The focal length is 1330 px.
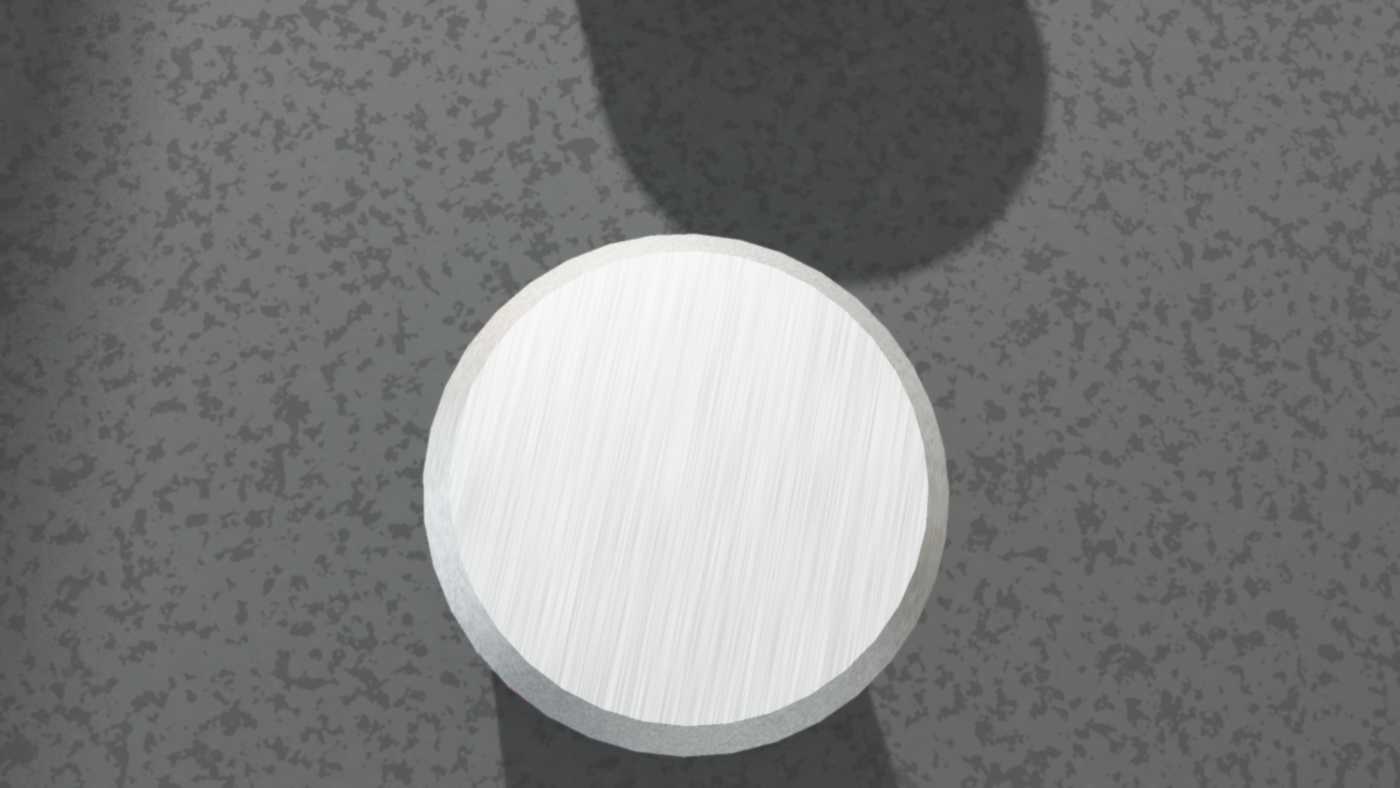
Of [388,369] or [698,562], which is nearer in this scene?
[698,562]

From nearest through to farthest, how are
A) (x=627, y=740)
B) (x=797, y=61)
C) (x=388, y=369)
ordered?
(x=627, y=740), (x=388, y=369), (x=797, y=61)

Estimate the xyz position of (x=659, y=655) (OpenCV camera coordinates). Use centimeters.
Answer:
(-0.5, 3.5, 17.8)

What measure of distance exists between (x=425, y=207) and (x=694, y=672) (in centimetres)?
16.2

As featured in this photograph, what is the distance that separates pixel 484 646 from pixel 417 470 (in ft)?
0.386

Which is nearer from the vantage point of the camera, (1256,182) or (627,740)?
(627,740)

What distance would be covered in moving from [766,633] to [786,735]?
14mm

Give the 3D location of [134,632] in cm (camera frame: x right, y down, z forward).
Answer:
(-11.8, 5.0, 27.8)

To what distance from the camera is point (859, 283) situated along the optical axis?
30.9cm

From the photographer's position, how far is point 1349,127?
329mm

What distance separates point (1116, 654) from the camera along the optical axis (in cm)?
29.4

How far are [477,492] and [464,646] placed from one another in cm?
11.2

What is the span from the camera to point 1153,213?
319 millimetres

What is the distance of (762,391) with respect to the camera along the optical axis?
187 millimetres

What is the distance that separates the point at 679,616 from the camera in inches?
7.04

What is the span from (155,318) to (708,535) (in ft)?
0.552

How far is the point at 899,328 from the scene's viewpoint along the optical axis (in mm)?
307

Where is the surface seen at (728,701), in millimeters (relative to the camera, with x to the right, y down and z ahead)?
(4, 41, 177)

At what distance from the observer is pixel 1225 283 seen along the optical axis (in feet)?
1.038

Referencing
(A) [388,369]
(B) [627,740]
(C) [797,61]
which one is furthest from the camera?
(C) [797,61]

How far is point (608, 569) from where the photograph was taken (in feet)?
0.589

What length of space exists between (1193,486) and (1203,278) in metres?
0.050

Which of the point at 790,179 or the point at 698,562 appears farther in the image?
the point at 790,179
